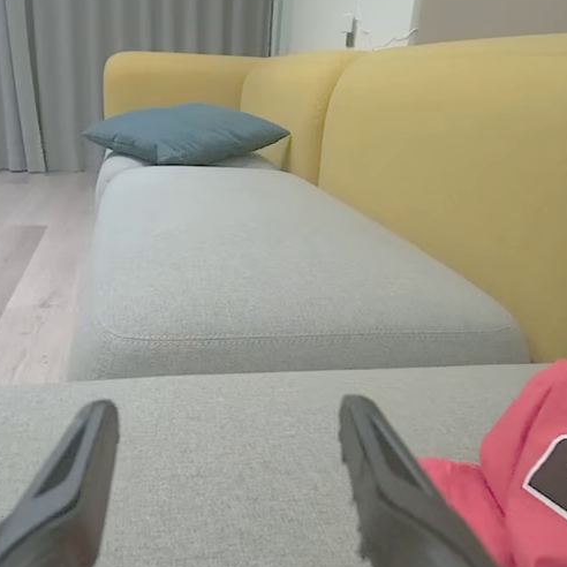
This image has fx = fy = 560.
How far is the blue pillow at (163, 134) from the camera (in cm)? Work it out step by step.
Actual size ≈ 65.8 cm
Edge pixels: (83, 134), (288, 134)
Size in the image = 288 - 83 = 205 px
Depth = focal length × actual size / size in the image = 560 × 65.8 / 205 = 179.7 cm
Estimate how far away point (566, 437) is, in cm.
25.4
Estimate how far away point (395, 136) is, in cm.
114.4
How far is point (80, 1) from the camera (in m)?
3.186
